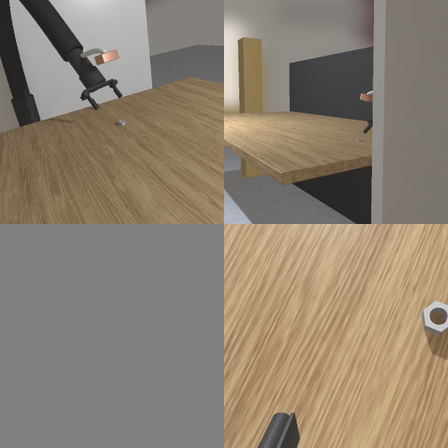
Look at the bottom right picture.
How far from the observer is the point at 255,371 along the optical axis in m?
0.168

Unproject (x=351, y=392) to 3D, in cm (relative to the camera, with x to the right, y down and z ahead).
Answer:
(0.9, 3.2, 15.5)

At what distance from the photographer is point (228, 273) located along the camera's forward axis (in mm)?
186

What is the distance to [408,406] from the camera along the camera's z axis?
147mm

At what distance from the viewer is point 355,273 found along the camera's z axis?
0.170 m

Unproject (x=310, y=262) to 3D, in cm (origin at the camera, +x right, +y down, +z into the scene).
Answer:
(-1.5, -4.6, 17.8)

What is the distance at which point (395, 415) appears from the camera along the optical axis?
14.7cm

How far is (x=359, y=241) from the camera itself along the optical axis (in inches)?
6.89

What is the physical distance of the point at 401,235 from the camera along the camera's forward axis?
0.171m

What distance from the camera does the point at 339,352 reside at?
161 mm

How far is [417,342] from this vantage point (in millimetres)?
154
